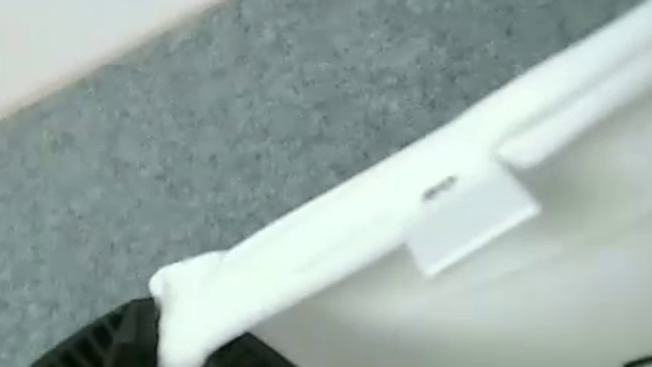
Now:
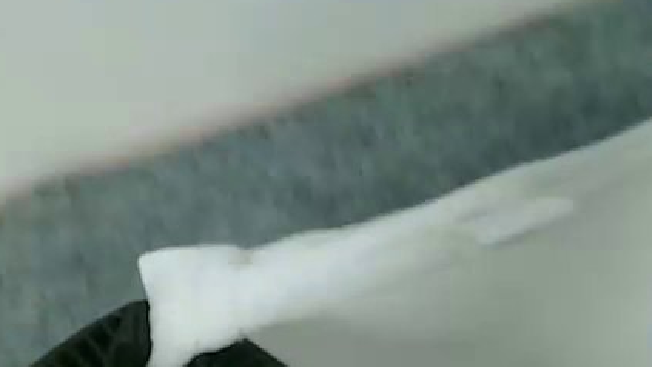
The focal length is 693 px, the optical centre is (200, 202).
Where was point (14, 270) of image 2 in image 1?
[280, 19]
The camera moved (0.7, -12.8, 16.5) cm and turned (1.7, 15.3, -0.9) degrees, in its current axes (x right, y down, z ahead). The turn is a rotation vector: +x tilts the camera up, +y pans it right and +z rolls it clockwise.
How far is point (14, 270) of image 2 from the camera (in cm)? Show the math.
Match in image 1: (280, 19)
Lens distortion: small
Corrected for the turn = (280, 19) rotated by (-1.7, -15.3, 0.9) degrees = (97, 40)
Shift in y = 40 − 270 = -230 px
Pixels from centre = 40 − 202 = -162 px
Depth = (focal length × move down − pixels from centre × move ahead) / shift = (693 × (-12.8) − (-162) × 16.5) / (-230) = (-8870.4 − (-2673)) / (-230) = -6197.4 / (-230) = 26.9 cm
